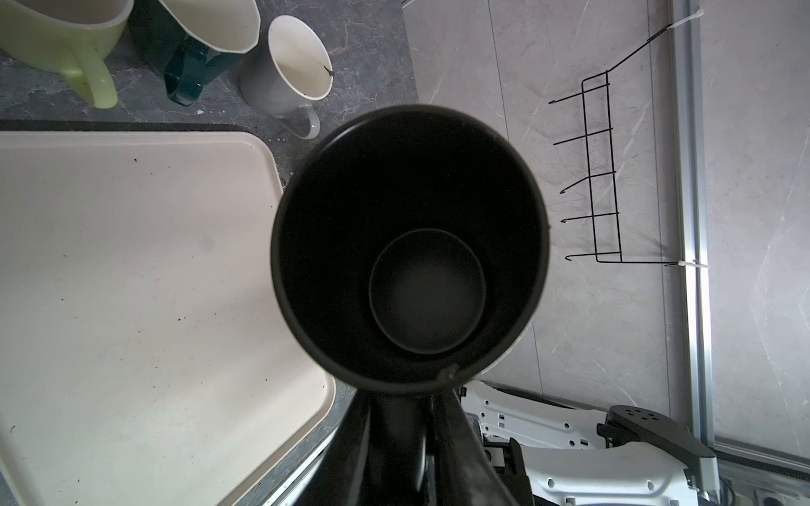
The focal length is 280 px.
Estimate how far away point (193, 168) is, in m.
0.310
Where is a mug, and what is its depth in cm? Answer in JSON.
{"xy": [282, 93], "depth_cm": 31.7}
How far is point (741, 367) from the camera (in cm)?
52.1
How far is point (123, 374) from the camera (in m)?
0.259
